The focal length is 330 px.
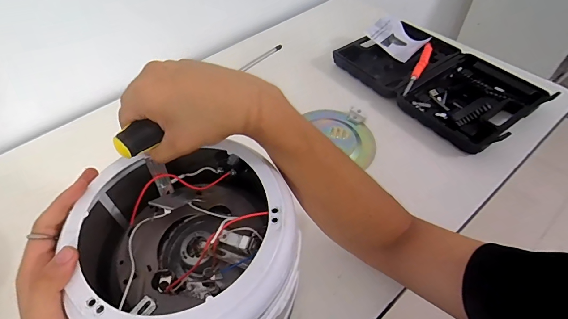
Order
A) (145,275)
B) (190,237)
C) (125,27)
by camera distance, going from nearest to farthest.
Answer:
(145,275) < (190,237) < (125,27)

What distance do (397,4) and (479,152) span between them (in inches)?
39.40

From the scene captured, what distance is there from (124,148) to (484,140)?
50.5 cm

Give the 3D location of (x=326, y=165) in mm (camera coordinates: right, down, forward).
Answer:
(41, 6, 319)

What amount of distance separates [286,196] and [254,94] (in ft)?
0.317

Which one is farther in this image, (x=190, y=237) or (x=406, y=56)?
(x=406, y=56)

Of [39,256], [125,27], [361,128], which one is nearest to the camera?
[39,256]

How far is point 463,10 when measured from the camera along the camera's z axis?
1258 millimetres

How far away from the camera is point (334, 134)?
0.560 m

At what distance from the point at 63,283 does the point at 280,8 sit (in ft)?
2.717

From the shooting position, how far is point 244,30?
3.168ft

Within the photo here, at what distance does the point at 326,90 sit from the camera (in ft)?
2.159

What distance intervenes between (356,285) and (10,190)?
536mm

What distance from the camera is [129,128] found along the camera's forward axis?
273mm

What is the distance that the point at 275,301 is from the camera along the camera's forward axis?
0.277 metres

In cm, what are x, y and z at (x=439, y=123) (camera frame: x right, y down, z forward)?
(26.1, -6.2, 55.8)

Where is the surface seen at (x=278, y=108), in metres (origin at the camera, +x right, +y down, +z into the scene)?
(-0.005, -0.045, 0.286)

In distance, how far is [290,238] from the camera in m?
0.287

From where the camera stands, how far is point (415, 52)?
2.103ft

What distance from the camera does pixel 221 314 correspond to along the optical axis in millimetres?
244

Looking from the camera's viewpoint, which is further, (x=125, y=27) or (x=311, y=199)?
(x=125, y=27)

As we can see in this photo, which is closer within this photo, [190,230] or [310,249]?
[190,230]

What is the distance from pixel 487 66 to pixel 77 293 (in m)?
0.701
